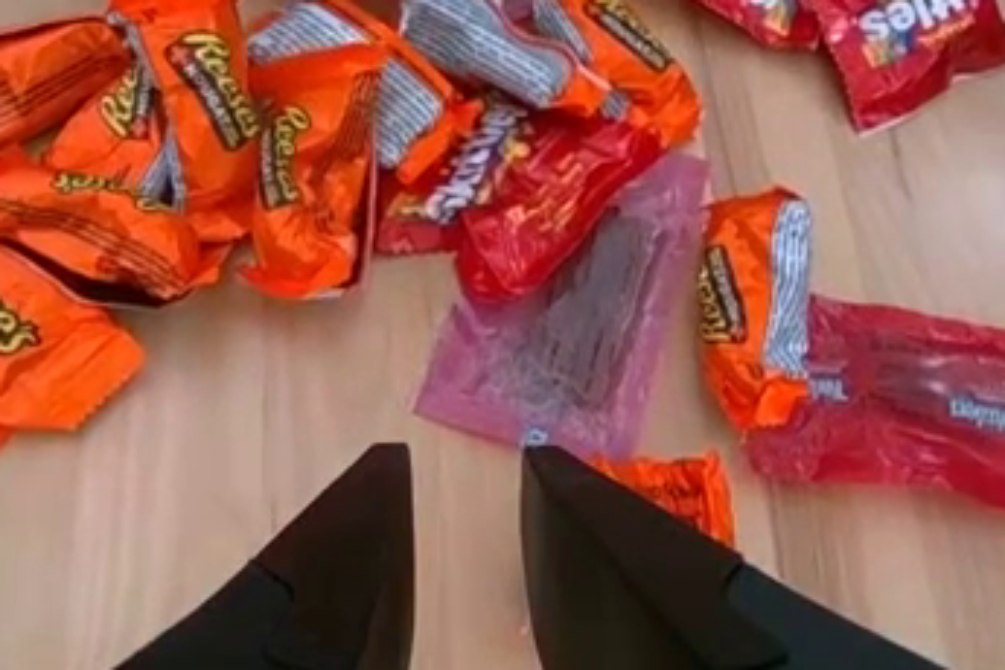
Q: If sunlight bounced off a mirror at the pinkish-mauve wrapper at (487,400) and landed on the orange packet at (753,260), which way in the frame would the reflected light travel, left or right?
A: right
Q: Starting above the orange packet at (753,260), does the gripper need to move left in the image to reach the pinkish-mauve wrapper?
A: yes
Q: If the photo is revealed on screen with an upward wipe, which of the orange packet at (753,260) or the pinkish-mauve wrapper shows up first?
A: the pinkish-mauve wrapper
